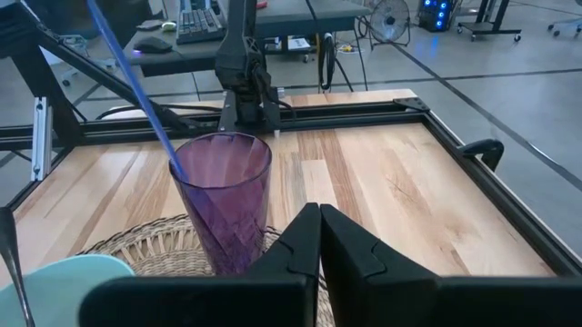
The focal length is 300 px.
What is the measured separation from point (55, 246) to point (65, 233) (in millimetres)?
22

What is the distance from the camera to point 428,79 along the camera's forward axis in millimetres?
3008

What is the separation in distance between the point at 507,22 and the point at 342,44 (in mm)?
3179

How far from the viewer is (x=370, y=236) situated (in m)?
0.08

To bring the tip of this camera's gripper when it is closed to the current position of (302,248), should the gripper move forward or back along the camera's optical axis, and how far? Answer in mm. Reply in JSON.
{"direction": "back", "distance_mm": 40}

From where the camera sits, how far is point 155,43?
2.790ft

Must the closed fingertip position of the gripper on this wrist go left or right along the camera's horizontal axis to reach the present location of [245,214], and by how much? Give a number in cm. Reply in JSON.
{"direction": "left", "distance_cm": 5.4}

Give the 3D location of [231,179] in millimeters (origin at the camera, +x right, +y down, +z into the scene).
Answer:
(-64, 16, 303)

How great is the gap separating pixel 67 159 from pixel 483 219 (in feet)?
2.32

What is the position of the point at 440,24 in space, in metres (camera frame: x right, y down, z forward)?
(2.123, -2.023, 4.199)

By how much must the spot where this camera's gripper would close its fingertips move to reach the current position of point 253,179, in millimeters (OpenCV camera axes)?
(-44, -6, 132)

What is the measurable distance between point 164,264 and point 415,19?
5173 mm

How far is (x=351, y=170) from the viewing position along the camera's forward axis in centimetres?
49.4

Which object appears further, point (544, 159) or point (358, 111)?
point (544, 159)

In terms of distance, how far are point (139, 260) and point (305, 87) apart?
102.77 inches

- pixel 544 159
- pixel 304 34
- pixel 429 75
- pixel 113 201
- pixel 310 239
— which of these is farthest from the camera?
pixel 429 75

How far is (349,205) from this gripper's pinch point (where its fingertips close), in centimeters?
33.0

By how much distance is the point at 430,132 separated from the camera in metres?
0.58

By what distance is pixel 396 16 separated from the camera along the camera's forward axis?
3751 mm

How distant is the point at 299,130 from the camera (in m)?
0.61

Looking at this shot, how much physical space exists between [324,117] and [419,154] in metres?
0.20

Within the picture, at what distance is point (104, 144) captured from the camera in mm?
587

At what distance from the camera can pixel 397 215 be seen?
1.340 ft

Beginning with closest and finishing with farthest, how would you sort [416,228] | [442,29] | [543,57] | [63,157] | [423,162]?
[416,228] → [423,162] → [63,157] → [543,57] → [442,29]

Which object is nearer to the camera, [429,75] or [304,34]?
[304,34]

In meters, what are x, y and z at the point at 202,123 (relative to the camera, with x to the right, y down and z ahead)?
(-0.186, -0.084, 0.599)

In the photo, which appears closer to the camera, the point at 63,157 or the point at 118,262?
the point at 118,262
